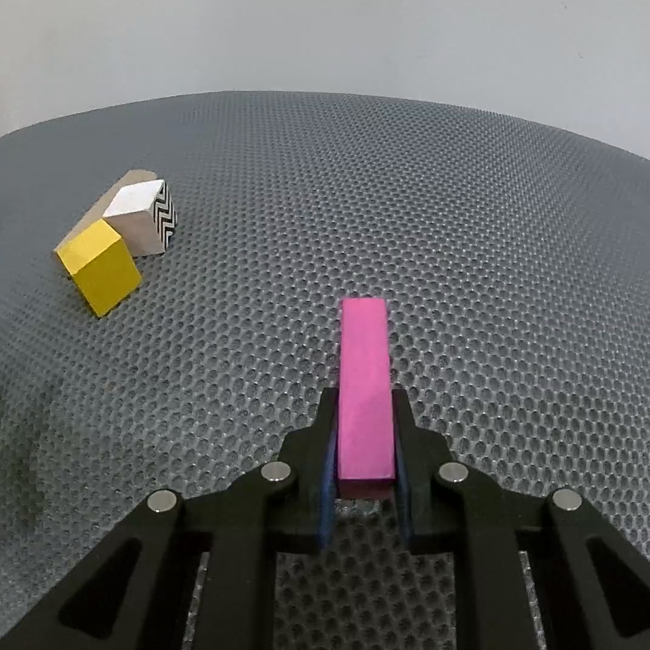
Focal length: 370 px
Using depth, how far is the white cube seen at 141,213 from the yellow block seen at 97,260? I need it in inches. around 1.6 inches
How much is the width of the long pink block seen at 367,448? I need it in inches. around 0.6 inches
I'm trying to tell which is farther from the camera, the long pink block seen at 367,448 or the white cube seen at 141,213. the white cube
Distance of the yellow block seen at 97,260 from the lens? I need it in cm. around 16.7 centimetres
